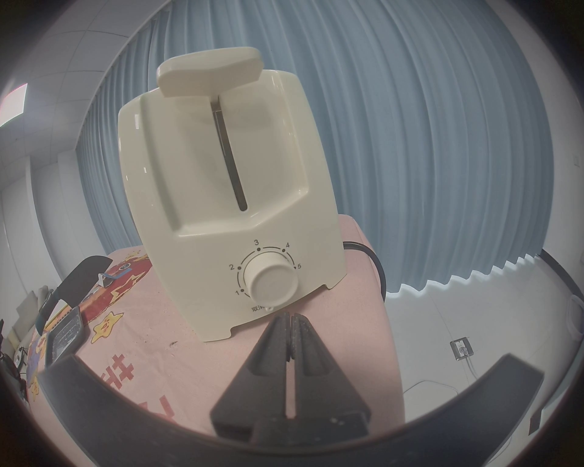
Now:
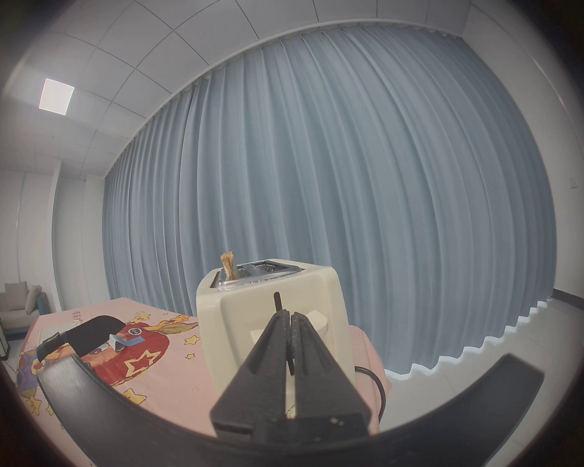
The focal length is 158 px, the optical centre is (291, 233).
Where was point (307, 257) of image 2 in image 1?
hidden
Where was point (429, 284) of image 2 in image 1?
[421, 201]
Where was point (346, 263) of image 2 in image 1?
[335, 175]
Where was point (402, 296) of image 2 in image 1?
[393, 212]
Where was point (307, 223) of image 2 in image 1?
hidden
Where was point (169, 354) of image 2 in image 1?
[152, 269]
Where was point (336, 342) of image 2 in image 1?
[310, 155]
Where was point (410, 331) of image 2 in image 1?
[400, 248]
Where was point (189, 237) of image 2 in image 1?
hidden
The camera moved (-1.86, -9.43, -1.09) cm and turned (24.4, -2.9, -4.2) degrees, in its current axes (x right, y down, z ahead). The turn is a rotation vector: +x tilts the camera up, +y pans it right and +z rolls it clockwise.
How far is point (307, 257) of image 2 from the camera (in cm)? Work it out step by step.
In image 1: hidden, so can't triangulate
Depth by eye ~ 81.0 cm
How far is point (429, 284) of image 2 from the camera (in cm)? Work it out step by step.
In image 1: (421, 201)
Lens distortion: too large to triangulate
Depth by eye ~ 61.9 cm
